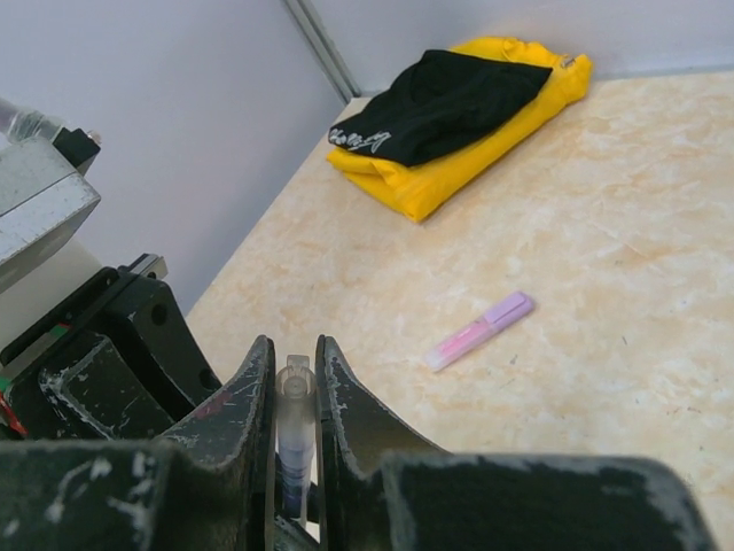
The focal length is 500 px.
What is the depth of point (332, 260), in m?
0.682
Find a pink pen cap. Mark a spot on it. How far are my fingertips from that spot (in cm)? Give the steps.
Where the fingertips would meet: pixel (300, 347), depth ≈ 14.9 cm
Pink pen cap: pixel (517, 304), depth ≈ 47.4 cm
Forward = object depth - fingertip depth = 47.4 - 14.9 = 32.5 cm
Right of the fingertips ≈ 20.0 cm
Down from the fingertips ≈ 0.4 cm
Straight-line distance = sqrt(forward^2 + right^2 + down^2) = sqrt(32.5^2 + 20.0^2 + 0.4^2) = 38.2 cm
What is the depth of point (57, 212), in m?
0.125
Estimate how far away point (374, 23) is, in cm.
80.6
